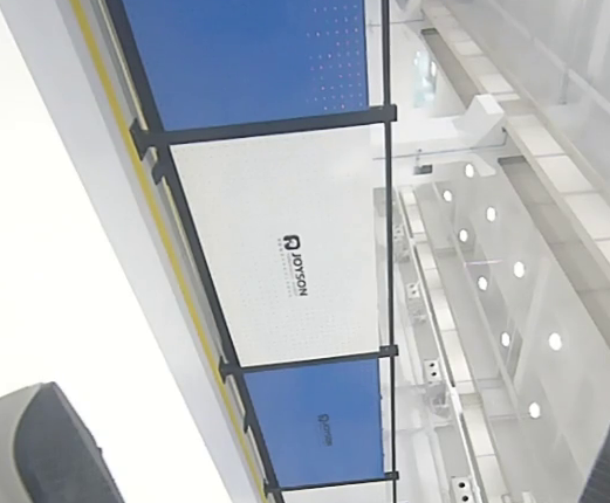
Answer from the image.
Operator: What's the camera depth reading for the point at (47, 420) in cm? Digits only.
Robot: 9
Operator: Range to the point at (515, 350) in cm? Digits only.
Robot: 601
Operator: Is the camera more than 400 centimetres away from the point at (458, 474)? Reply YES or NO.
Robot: YES
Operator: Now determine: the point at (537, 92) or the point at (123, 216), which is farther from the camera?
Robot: point at (537, 92)
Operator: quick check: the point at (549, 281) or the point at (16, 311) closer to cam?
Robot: point at (16, 311)
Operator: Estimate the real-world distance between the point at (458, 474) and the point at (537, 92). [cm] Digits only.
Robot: 483
